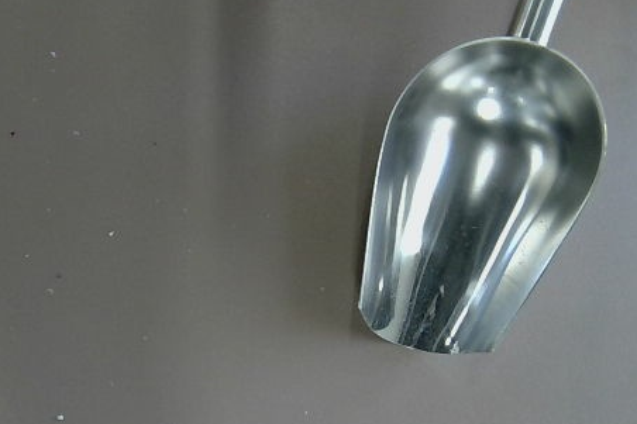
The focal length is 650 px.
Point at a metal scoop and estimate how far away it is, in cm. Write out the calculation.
Location: (492, 147)
Edge pixels: (389, 120), (589, 187)
Span in pixels = sqrt((589 - 389)^2 + (187 - 120)^2) = 211 px
True span ≈ 9.7 cm
Distance from the camera = focal length * true span / span in pixels = 650 * 9.7 / 211 = 29.9 cm
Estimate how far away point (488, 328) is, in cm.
31.5
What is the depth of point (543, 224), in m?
0.304
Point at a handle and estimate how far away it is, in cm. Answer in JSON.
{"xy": [537, 16], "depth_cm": 28.1}
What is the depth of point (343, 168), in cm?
32.9
